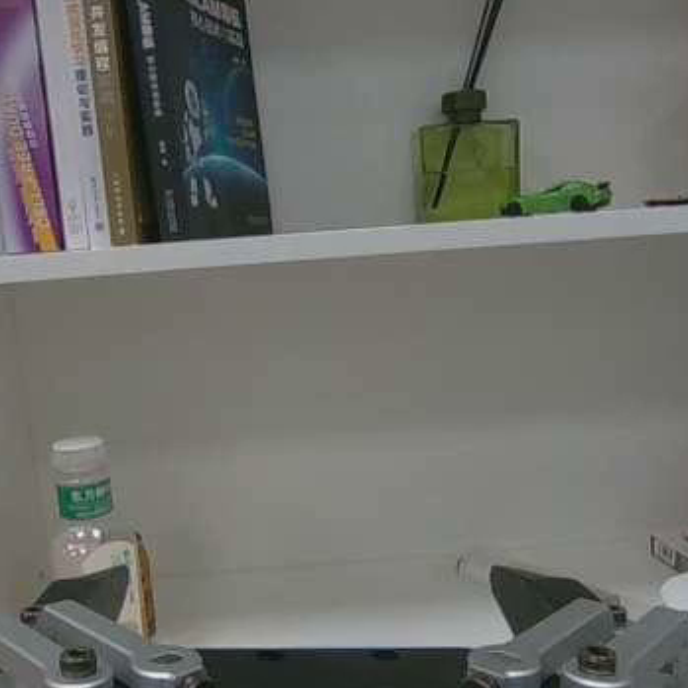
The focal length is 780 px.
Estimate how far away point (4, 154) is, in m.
0.567
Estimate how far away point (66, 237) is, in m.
0.580
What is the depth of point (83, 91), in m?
0.543
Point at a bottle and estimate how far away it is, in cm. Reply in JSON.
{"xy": [468, 160], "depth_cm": 70.4}
